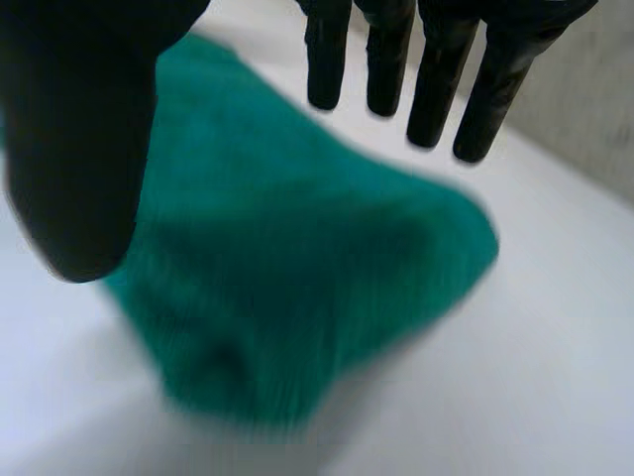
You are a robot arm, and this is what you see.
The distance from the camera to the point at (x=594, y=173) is 56 cm.
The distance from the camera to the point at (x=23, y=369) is 17 cm.
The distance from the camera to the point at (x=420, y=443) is 19 cm.
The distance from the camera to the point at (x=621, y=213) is 51 cm.
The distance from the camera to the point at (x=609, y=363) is 28 cm.
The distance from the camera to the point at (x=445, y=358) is 24 cm.
